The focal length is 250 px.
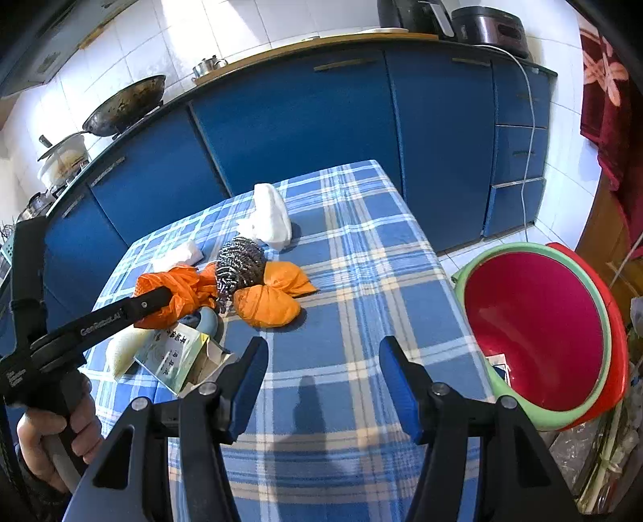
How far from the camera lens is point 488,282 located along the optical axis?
0.29 m

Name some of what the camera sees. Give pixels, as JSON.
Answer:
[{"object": "red bin", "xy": [534, 333]}]

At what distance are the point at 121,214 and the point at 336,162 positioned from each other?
0.61 m

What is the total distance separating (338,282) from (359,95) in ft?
1.64

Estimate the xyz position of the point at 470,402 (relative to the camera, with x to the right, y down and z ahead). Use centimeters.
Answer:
(5.4, 4.6, 7.0)

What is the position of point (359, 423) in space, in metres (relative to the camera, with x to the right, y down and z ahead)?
(0.023, 0.089, 0.130)

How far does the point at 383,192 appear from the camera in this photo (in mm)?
289

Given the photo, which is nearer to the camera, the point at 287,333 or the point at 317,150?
the point at 287,333

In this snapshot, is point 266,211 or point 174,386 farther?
point 266,211

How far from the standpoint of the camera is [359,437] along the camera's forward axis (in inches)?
4.89

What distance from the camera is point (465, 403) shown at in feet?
0.22

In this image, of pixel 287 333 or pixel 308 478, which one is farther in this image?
pixel 287 333

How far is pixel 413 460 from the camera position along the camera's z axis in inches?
4.15

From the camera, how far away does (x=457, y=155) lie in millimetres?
598

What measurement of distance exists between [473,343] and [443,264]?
32.25 inches

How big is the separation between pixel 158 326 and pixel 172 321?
15 mm

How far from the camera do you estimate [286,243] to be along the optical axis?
251mm

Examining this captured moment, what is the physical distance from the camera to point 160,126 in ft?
1.31
